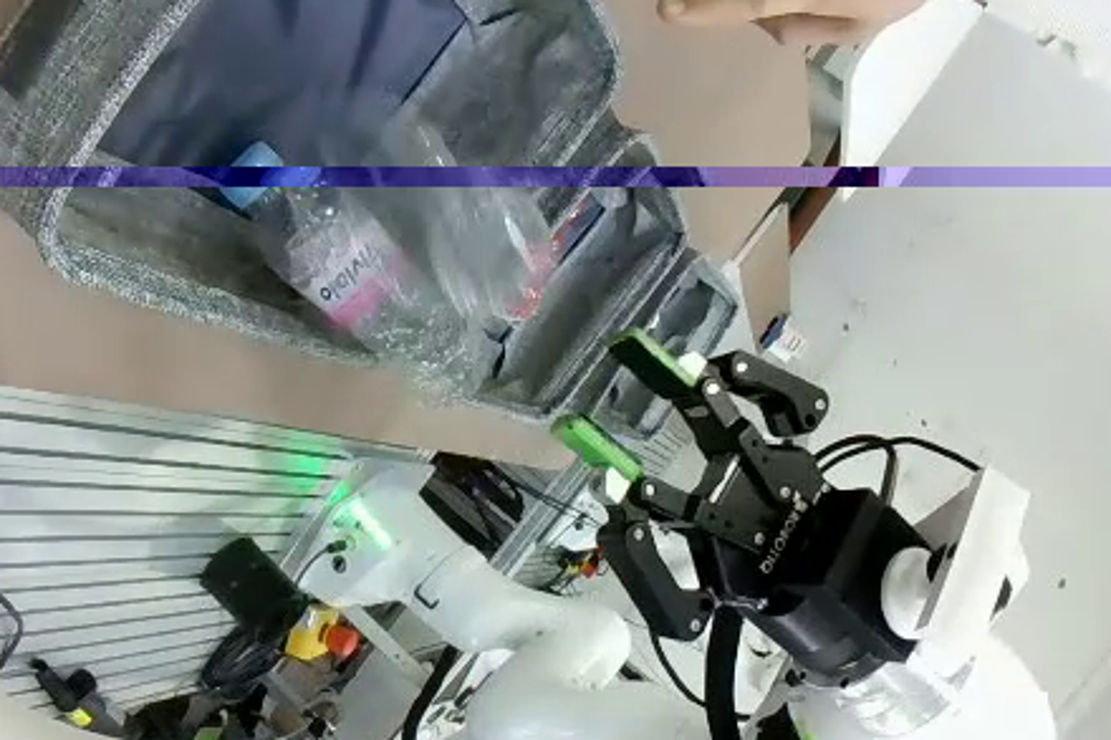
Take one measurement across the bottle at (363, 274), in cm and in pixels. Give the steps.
True size ≈ 5.0 cm
Edges: (323, 315), (395, 243)
Apparent size = √((395 - 323)² + (315 - 243)²) = 102 px
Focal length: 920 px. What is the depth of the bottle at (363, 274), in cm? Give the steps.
Distance from the camera = focal length × true size / apparent size = 920 × 5.0 / 102 = 45.1 cm
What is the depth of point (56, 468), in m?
0.695
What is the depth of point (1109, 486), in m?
3.088
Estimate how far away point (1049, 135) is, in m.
2.839
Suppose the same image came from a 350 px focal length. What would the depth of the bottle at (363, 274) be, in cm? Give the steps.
Distance from the camera = focal length × true size / apparent size = 350 × 5.0 / 102 = 17.2 cm
